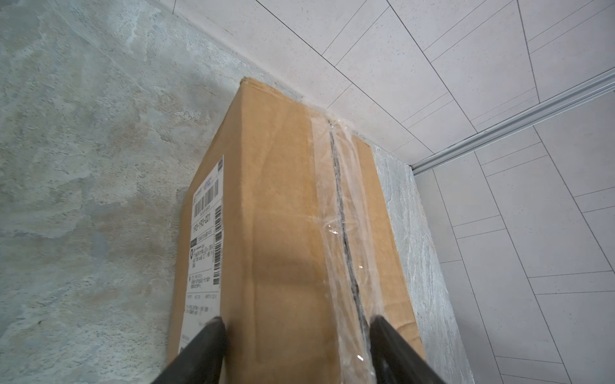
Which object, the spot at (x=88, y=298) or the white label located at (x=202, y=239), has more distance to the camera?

The spot at (x=88, y=298)

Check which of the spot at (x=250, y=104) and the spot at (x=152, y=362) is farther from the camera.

The spot at (x=152, y=362)

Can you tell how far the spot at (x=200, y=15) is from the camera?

0.337 m

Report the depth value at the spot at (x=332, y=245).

0.112 m

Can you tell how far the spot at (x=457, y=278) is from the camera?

0.658 m

